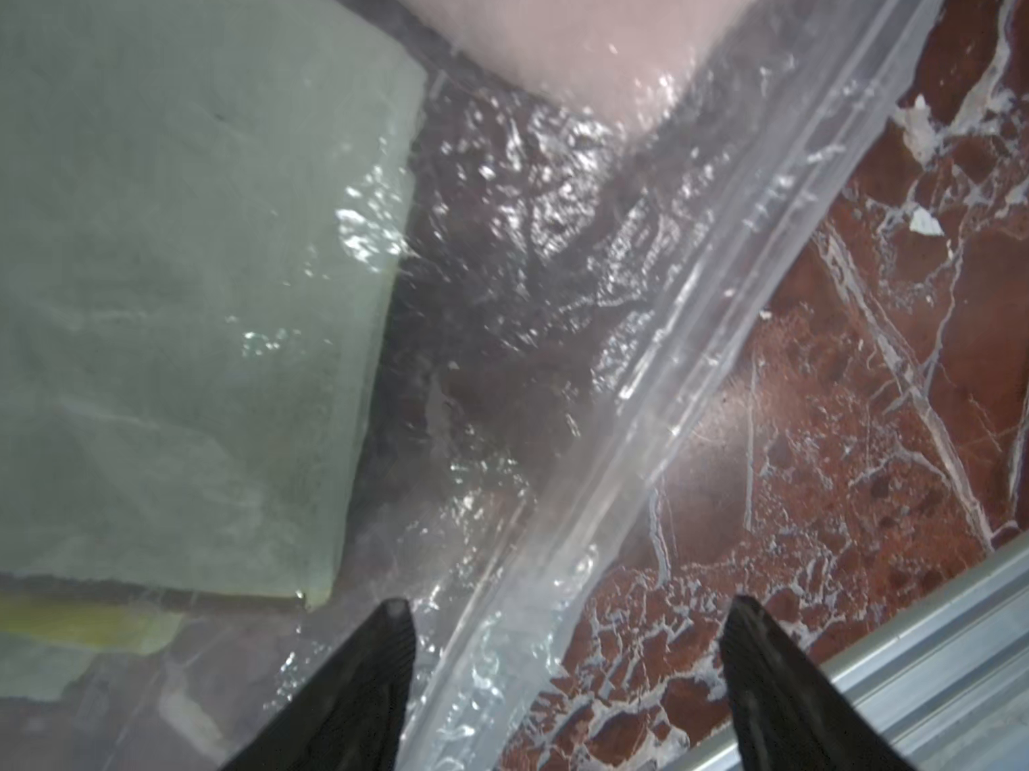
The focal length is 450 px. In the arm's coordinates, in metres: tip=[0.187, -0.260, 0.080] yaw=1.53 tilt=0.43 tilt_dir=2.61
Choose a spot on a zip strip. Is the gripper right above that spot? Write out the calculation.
Zip strip: at (680, 354)
Going straight down, the gripper lands at: (526, 492)
Error right in the image ~ 0.058 m
Error up in the image ~ 0.046 m
Image right, in the arm's axes = (cos(yaw), sin(yaw)) = (cos(1.53), sin(1.53)) = (0.041, 0.999)
Image up, in the arm's axes = (-sin(yaw), cos(yaw)) = (-0.999, 0.041)
Move = error right * image right + error up * image up = 0.058 * (0.041, 0.999) + 0.046 * (-0.999, 0.041) = (-0.044, 0.060) m
Goal = tip + move = (0.187, -0.260) + (-0.044, 0.060) = (0.143, -0.200) m
Distance to move = sqrt((-0.044)**2 + 0.060**2) = 0.074 m
Lined up (within 0.02 m)? 0.074 >= 0.02, so no
